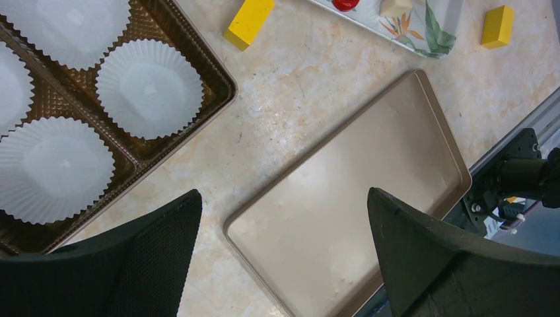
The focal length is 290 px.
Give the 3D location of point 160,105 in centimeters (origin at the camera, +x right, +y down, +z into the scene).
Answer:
(-11.1, -4.8, 25.5)

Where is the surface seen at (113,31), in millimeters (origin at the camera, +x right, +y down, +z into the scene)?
(-135, -100, 223)

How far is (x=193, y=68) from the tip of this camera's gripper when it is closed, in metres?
0.157

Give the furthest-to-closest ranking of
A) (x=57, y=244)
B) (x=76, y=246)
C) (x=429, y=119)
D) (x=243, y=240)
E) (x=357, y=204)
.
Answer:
1. (x=429, y=119)
2. (x=357, y=204)
3. (x=243, y=240)
4. (x=57, y=244)
5. (x=76, y=246)

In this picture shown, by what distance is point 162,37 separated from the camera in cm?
24.1

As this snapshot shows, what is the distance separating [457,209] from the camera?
436 millimetres

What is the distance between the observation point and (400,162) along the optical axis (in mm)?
383

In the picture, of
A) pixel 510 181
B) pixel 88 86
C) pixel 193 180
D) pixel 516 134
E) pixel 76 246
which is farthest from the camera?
pixel 516 134

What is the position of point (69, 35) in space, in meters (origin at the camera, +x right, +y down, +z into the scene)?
(-0.173, -0.098, 0.226)

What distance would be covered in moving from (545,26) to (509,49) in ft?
0.340

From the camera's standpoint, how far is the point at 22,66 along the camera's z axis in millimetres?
198

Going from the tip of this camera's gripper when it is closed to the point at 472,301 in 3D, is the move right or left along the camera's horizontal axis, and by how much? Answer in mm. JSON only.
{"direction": "right", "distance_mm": 44}

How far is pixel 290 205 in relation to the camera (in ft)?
1.061

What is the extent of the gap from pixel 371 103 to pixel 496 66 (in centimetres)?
26.0

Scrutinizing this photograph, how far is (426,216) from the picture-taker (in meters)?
0.105

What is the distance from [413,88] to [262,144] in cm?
22.4

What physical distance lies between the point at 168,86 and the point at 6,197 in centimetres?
14.7

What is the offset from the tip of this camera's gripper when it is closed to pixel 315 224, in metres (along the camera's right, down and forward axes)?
(0.036, 0.058, 0.189)

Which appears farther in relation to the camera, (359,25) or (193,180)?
(359,25)

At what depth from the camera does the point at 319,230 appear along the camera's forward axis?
13.44 inches

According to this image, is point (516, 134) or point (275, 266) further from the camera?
point (516, 134)

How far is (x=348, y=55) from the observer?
337 millimetres

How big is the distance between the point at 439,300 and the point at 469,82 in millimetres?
446

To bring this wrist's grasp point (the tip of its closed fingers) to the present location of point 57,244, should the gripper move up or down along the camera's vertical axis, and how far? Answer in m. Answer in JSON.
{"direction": "down", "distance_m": 0.041}

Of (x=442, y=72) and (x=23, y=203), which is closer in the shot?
(x=23, y=203)

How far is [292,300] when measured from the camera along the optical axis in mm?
335

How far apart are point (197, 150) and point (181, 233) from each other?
172 mm
